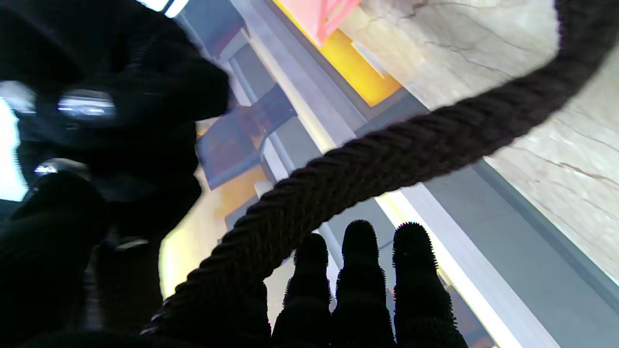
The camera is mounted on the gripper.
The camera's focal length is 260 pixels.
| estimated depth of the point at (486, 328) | 307 millimeters |
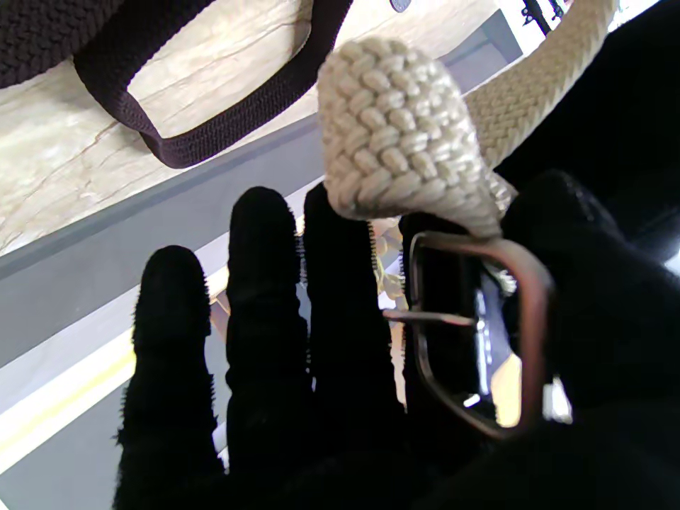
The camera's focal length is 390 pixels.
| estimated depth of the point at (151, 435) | 96 millimeters |
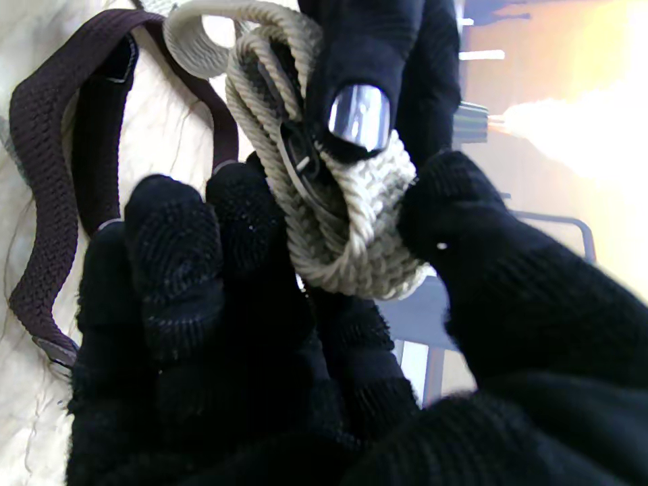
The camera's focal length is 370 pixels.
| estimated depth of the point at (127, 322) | 81 millimeters |
